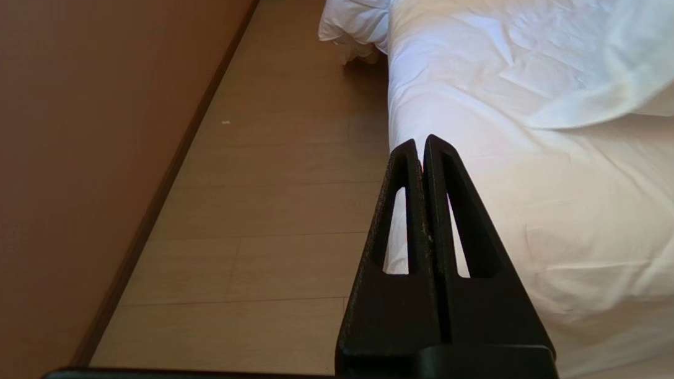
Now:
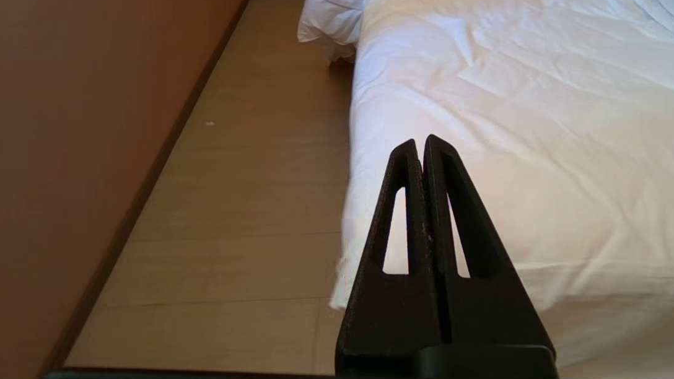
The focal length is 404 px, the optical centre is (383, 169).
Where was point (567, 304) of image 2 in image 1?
[628, 304]
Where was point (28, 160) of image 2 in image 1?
[56, 157]
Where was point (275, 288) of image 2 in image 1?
[299, 288]
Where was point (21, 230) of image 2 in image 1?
[49, 228]
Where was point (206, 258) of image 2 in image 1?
[228, 257]
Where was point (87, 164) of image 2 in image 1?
[110, 162]
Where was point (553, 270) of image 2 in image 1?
[615, 270]
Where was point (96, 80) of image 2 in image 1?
[119, 77]
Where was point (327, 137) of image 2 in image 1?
[345, 137]
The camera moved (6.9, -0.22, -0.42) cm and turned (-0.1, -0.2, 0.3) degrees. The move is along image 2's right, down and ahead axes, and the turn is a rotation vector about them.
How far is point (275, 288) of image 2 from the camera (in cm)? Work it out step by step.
Same point in image 1: (299, 288)
Lens distortion: small
Corrected for the turn = (299, 288) rotated by (0.1, 0.2, -0.3) degrees = (301, 288)
Parallax in x = 301 - 275 = 26 px
Pixels from centre = 301 - 383 = -82 px
Depth = (focal length × move right - pixels from centre × move ahead) / parallax = (404 × 6.9 - (-82) × (-0.42)) / 26 = (2787.6 - 34.44) / 26 = 2753.16 / 26 = 105.9 cm
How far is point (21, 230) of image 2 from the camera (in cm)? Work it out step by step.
Same point in image 1: (49, 228)
Lens distortion: small
Corrected for the turn = (49, 228) rotated by (0.1, 0.2, -0.3) degrees = (52, 229)
Parallax in x = 52 - 21 = 31 px
Pixels from centre = 52 - 383 = -331 px
Depth = (focal length × move right - pixels from centre × move ahead) / parallax = (404 × 6.9 - (-331) × (-0.42)) / 31 = (2787.6 - 139.02) / 31 = 2648.58 / 31 = 85.4 cm
